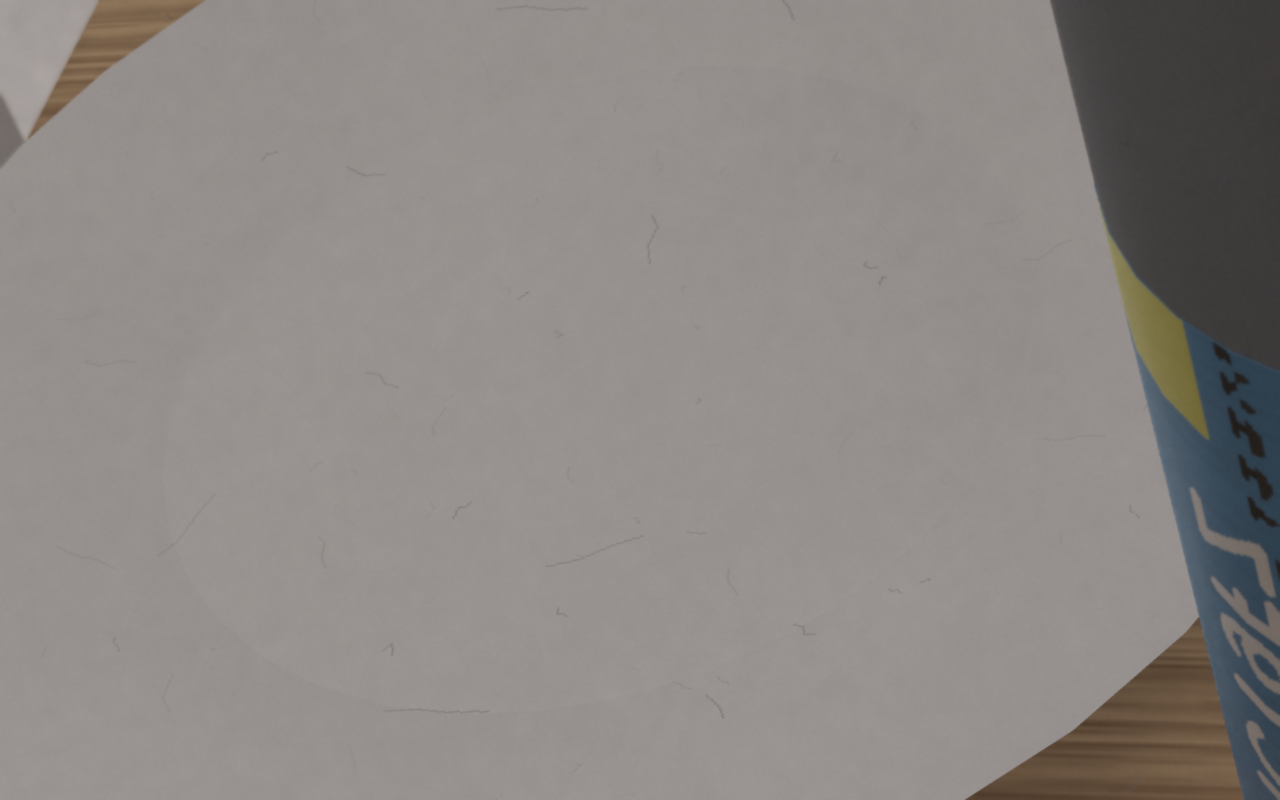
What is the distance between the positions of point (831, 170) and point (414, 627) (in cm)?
11.3

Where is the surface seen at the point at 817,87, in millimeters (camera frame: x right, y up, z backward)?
(31, 54, -652)

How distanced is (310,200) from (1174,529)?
0.191 meters

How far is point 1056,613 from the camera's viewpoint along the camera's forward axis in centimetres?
53.9

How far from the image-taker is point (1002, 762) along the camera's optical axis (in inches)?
20.41

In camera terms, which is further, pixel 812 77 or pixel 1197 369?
pixel 812 77

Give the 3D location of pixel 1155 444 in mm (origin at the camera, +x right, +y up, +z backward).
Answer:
(77, -7, -560)

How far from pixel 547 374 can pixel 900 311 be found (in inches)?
2.34

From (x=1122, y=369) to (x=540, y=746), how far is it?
0.107 metres

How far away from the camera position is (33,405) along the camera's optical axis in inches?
25.08

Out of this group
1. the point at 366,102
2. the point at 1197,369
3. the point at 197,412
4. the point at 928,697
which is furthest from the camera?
the point at 366,102

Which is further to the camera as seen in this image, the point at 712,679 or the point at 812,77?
the point at 812,77

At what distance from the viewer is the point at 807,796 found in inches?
20.72

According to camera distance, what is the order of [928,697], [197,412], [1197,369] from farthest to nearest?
[197,412] > [928,697] > [1197,369]

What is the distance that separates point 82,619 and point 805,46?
164 mm

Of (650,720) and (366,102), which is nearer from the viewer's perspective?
(650,720)

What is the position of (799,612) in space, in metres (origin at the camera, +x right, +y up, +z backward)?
(0.024, -0.032, -0.565)

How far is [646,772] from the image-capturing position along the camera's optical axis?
542 mm

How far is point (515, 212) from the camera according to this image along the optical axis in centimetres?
65.0

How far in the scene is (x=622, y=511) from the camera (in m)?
0.591

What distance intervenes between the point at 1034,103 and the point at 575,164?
0.082 m

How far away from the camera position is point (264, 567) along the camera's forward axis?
0.603 m

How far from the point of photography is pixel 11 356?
64.6 cm
